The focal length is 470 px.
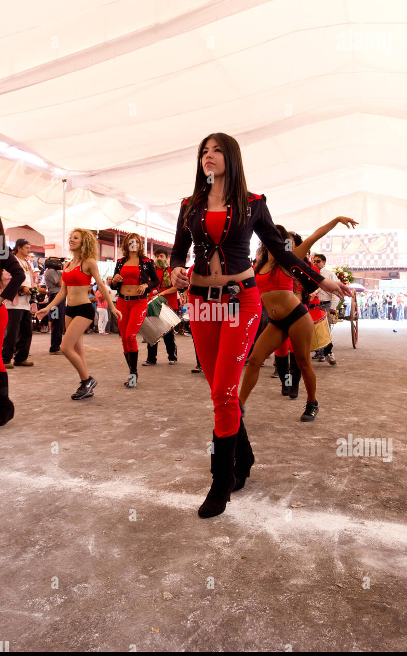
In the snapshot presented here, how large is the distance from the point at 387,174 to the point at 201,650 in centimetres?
1996

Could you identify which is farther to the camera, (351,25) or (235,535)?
(351,25)

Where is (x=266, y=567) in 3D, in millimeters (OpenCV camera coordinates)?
(274, 1039, 2012)

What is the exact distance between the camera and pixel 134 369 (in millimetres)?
6443

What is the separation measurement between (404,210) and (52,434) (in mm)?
24097

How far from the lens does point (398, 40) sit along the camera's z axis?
8.35m

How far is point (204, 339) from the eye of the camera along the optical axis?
8.53 ft

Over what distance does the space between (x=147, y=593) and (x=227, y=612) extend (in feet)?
1.09

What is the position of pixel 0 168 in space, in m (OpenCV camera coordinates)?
(-3.92, -3.09, 9.20)

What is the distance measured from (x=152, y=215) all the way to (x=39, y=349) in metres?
8.45

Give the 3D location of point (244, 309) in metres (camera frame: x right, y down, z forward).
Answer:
(0.23, -0.10, 2.58)

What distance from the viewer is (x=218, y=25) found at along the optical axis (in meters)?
7.42

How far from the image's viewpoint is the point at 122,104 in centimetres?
870

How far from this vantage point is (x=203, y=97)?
30.4ft

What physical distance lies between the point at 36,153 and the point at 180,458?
841cm

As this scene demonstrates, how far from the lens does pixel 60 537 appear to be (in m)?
2.29

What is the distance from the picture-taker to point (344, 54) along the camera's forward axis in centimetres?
899

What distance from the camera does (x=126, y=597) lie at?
1818 mm

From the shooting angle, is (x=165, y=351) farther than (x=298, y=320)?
Yes

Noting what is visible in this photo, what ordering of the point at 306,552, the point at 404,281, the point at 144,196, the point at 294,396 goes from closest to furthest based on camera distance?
the point at 306,552, the point at 294,396, the point at 144,196, the point at 404,281

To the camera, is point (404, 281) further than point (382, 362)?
Yes

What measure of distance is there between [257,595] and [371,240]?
1642 inches

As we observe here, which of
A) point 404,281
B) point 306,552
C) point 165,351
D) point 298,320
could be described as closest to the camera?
point 306,552
